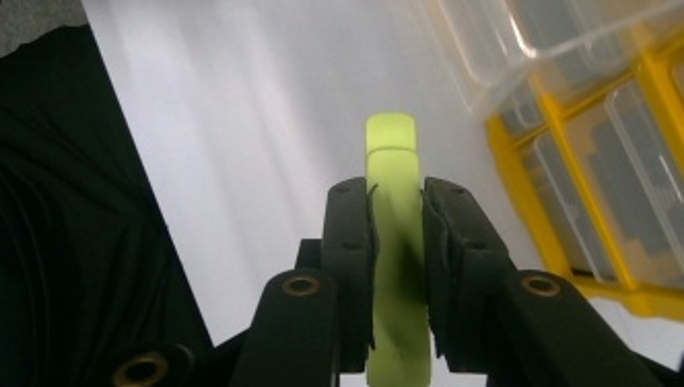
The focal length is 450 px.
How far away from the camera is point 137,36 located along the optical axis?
430mm

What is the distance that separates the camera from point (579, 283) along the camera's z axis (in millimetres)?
339

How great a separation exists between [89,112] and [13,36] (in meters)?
0.958

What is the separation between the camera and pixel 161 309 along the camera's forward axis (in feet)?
1.533

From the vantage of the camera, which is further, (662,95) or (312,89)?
(312,89)

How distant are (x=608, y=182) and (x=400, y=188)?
20.8cm

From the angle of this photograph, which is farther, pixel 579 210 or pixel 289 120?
pixel 289 120

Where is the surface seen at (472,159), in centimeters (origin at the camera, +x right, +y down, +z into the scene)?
(12.1, -3.1, 41.0)

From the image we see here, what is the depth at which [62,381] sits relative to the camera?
1.419 feet

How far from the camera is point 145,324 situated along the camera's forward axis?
1.511 ft

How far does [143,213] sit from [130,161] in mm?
55

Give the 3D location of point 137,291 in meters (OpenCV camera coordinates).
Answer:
(-0.210, 0.101, 0.464)

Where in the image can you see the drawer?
[584,11]

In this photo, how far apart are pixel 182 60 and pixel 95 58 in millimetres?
116

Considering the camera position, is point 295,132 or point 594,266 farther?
point 295,132

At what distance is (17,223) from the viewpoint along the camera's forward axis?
42.4cm

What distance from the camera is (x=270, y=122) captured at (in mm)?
420

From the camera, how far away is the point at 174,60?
0.428 m
